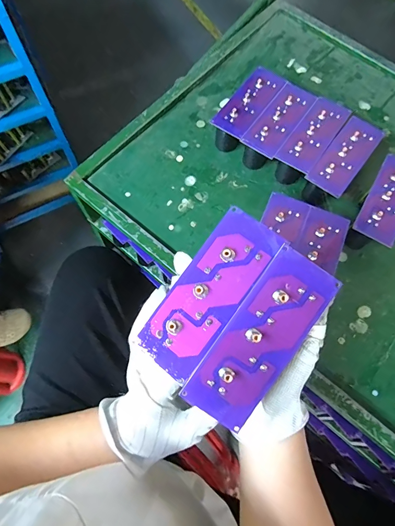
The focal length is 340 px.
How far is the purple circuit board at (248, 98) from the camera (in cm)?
51.6
